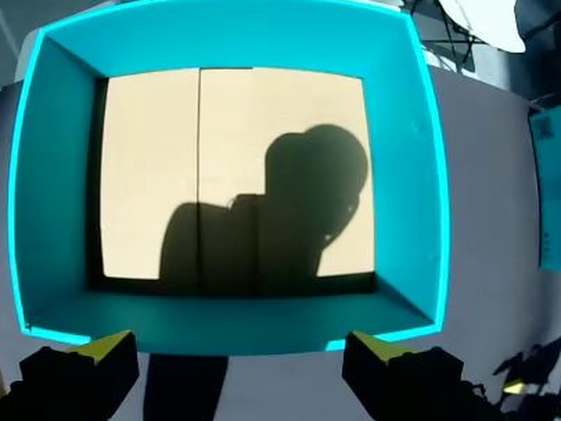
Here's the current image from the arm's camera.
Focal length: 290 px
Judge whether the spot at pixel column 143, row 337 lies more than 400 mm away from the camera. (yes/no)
No
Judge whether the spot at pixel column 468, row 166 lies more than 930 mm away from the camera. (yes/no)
No
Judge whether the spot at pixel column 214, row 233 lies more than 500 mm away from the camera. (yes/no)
No
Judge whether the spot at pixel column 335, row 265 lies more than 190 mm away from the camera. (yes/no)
Yes
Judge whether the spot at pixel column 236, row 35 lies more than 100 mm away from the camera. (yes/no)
Yes
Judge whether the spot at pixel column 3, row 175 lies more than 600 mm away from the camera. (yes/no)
No
